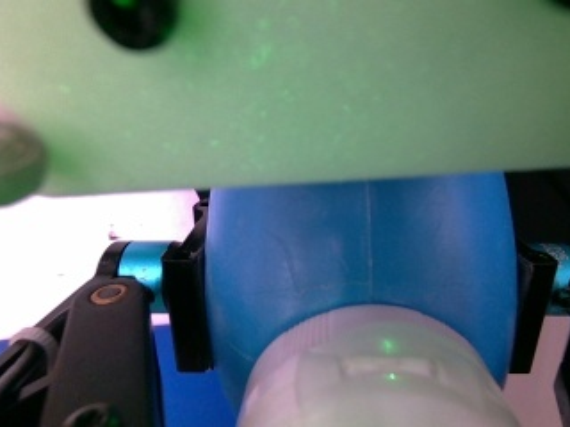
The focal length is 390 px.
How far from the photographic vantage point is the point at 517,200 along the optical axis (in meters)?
0.352

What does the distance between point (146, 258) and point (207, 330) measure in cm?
2.0

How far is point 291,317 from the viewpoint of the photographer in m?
0.066

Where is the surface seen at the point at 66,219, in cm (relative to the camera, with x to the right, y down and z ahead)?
(-16.2, 0.5, 29.5)

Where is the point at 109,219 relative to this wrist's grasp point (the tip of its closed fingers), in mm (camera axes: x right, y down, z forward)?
(-145, -3, 180)

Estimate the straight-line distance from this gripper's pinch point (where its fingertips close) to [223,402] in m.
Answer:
0.162

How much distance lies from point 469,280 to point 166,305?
0.061 meters

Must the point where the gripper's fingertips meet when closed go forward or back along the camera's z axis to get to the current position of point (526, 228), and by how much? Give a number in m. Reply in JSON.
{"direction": "forward", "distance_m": 0.242}

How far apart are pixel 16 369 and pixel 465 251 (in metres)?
0.077

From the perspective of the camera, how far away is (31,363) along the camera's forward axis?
0.066m

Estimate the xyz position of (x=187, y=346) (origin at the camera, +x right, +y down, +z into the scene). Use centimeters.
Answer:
(-2.2, 3.0, 8.7)

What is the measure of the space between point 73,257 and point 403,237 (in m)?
0.303

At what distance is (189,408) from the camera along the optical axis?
0.227 m

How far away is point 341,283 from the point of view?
0.213 feet

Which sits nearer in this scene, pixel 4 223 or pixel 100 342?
pixel 100 342

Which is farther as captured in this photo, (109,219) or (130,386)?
(109,219)

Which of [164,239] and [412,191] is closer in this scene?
[412,191]

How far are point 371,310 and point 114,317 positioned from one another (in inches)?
1.72

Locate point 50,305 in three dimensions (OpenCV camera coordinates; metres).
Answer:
(-0.188, 0.074, 0.321)

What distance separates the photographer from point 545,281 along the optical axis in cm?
7.8

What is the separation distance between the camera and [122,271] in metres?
0.084

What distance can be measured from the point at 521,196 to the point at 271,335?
1.191 ft

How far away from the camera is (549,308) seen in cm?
8.0

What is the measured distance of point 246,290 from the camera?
2.75 inches

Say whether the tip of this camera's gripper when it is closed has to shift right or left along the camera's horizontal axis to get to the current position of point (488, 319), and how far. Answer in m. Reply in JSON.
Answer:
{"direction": "right", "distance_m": 0.020}
